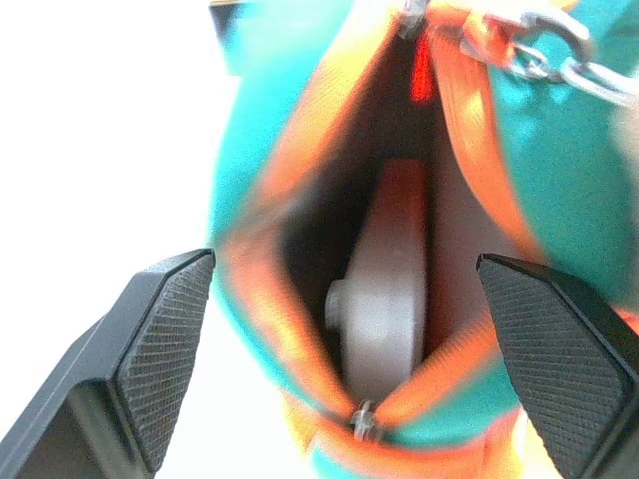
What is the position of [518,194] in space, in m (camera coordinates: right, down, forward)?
(0.044, -0.010, 0.086)

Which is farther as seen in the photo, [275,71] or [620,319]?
[275,71]

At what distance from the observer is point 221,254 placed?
110 millimetres

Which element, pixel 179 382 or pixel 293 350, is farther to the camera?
pixel 293 350

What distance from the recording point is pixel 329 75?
9.2 centimetres

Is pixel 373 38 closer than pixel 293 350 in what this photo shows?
Yes

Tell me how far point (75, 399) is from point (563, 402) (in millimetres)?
80

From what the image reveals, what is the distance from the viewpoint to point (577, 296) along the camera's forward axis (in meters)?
0.071

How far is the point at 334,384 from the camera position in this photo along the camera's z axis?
0.135 metres

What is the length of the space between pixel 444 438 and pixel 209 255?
0.284 ft

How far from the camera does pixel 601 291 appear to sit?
79mm

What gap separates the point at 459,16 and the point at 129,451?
103mm

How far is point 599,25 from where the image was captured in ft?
0.224

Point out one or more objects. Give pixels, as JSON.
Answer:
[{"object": "white box", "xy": [388, 279]}]

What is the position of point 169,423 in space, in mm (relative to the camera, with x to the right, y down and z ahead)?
(-29, 36, 76)

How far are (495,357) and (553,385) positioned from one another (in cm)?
2.8

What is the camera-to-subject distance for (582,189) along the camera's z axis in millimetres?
76

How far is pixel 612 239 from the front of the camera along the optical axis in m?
0.075
